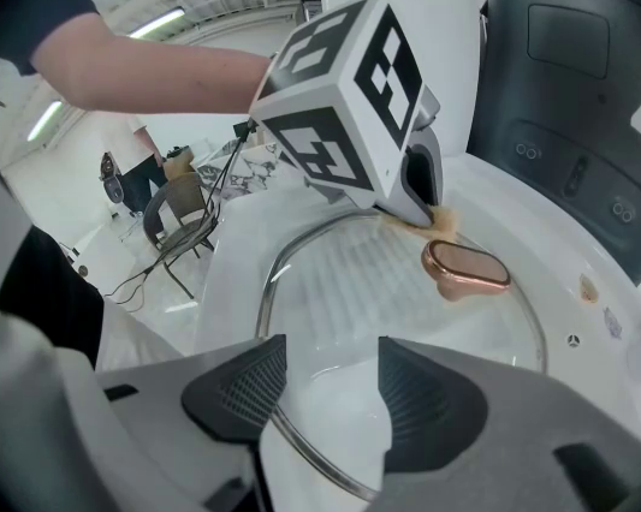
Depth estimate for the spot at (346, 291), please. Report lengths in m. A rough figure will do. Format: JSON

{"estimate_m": 0.19}

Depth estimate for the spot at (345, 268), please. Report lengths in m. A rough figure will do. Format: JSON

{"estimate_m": 0.21}

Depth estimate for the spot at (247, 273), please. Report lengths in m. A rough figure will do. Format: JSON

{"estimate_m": 0.18}

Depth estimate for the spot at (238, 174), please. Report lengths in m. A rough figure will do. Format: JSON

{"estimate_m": 0.55}

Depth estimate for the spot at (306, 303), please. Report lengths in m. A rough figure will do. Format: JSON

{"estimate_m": 0.18}

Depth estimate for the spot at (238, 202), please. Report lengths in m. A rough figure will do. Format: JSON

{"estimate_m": 0.27}

